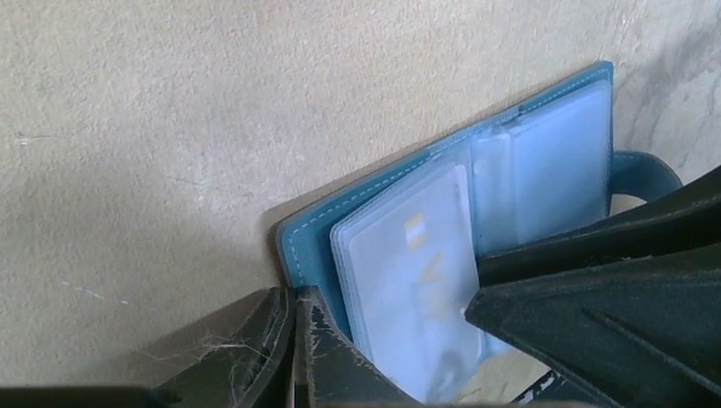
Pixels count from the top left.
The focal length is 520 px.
Less than 30 cm from the camera: is that where the card holder located at column 312, row 234 is?

Yes

Less than 8 cm from the camera: is that where pixel column 478, row 65 is?

No

Less than 30 cm from the camera: is that where pixel column 189, row 271 is?

Yes

Less than 38 cm from the camera: is that where pixel column 685, row 384 is?

Yes

Less than 6 cm from the camera: is that where pixel column 135, row 143 is?

No

Less than 30 cm from the camera: is that where pixel column 360, row 138 is?

Yes

